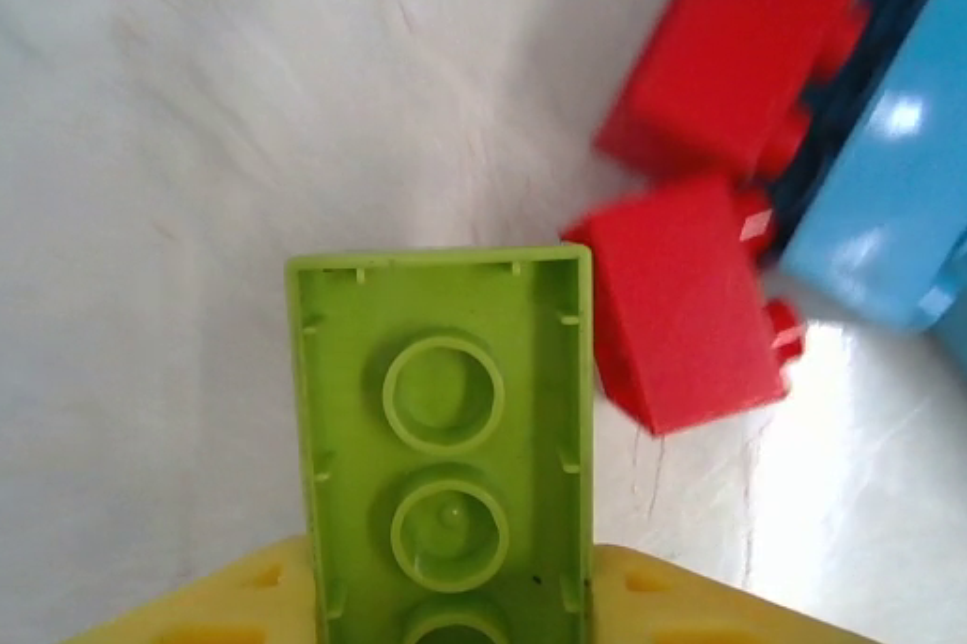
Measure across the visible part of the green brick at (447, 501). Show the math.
Real span ≈ 3.0 cm
Edge pixels: (306, 501), (590, 501)
Apparent span = 590 - 306 = 284 px
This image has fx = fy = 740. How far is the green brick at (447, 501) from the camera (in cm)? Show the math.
Depth = focal length · real span / apparent span = 740 · 3.0 / 284 = 7.8 cm
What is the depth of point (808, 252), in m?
0.095
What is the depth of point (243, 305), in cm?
12.8
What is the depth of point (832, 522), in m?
0.127
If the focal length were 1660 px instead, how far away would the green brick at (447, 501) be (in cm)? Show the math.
Depth = focal length · real span / apparent span = 1660 · 3.0 / 284 = 17.5 cm
